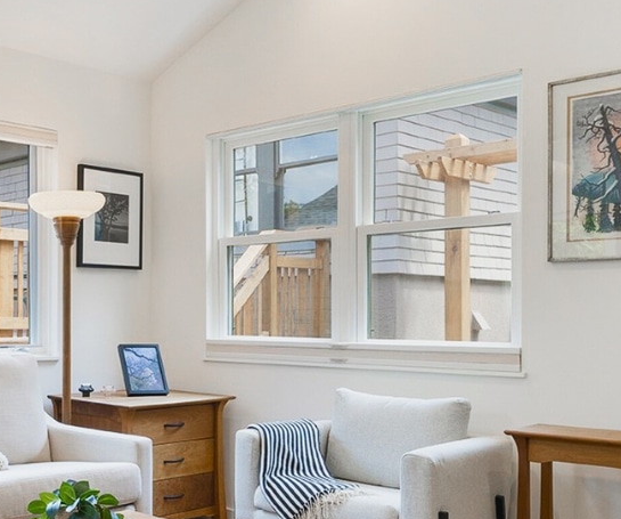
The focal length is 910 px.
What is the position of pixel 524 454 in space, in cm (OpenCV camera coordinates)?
(71, 65, 314)

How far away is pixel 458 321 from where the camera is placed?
3808 millimetres

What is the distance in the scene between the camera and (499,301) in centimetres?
369

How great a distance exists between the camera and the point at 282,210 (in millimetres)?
4491

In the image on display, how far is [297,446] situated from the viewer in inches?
142

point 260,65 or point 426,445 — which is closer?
point 426,445

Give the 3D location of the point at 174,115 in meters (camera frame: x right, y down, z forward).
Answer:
(-0.72, -0.76, 4.82)

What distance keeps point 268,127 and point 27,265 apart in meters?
1.36

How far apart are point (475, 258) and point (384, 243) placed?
46 centimetres

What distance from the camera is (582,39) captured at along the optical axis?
11.1ft

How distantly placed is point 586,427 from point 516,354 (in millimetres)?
376

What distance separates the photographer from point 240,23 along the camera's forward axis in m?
4.53

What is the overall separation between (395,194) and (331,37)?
0.78 metres

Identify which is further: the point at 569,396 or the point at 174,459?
the point at 174,459

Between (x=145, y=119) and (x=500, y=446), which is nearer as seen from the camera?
(x=500, y=446)

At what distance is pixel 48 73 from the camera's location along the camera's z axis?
14.5 ft

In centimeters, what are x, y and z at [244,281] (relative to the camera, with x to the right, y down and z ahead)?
(-34, 11, 462)

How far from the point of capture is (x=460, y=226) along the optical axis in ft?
12.5

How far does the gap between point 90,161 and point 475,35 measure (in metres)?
2.04

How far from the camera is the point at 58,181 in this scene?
175 inches

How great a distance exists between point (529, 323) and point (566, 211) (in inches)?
17.3
